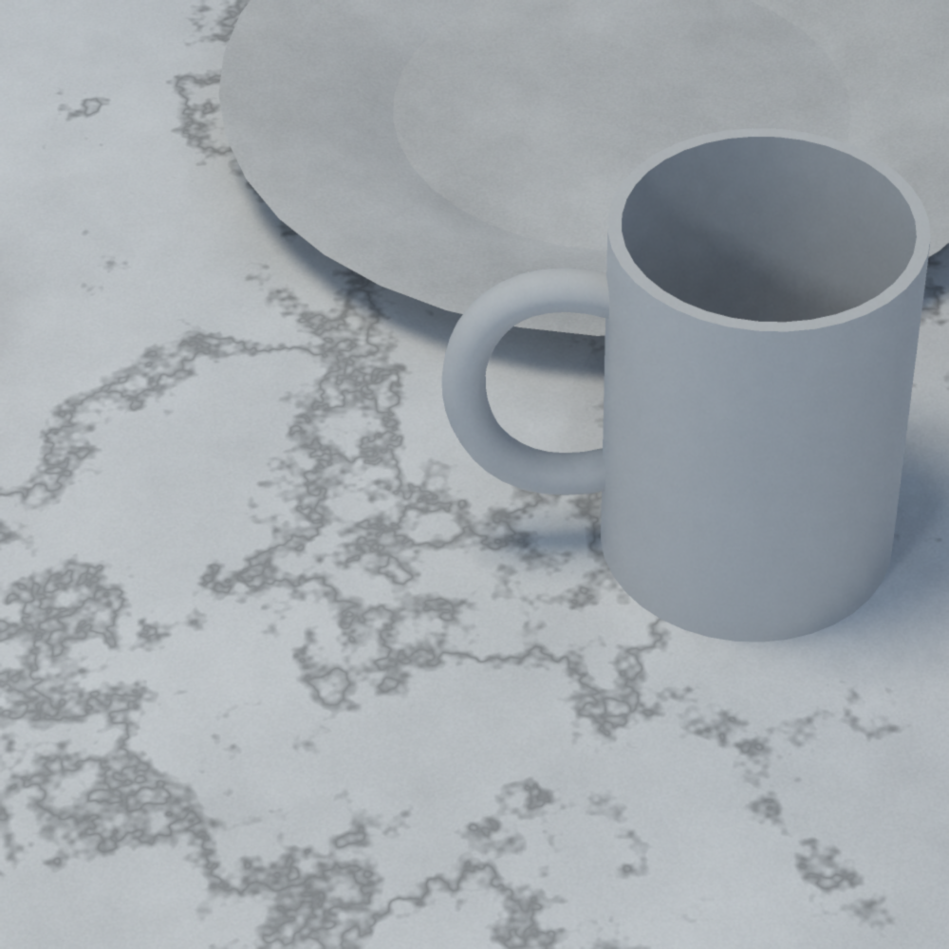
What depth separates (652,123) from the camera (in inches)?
31.05

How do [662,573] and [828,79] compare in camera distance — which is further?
[828,79]

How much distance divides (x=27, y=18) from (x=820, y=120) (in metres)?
0.235

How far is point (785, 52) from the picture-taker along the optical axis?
2.664 ft

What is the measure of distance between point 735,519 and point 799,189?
7.8 centimetres

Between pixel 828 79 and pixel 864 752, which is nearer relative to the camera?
pixel 864 752

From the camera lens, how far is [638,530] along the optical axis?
0.647m

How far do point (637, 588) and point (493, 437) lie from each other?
5.0 cm

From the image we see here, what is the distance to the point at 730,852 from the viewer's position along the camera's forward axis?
2.000 ft

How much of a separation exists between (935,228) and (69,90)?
0.821 feet

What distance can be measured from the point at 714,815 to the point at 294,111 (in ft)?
0.853

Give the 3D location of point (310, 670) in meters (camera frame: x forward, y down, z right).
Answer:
(0.649, 0.045, -0.037)

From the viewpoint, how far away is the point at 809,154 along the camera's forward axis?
63.6 cm

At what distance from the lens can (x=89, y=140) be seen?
79.4cm

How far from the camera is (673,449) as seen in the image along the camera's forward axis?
620mm

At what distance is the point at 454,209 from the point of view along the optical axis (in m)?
0.762

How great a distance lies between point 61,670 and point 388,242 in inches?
6.12

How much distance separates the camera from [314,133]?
0.776 m

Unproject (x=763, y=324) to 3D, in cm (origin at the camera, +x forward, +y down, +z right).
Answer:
(59.0, -3.1, 6.0)

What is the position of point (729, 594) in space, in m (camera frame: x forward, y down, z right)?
(0.643, 0.027, 0.058)

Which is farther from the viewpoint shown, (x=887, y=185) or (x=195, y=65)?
(x=195, y=65)
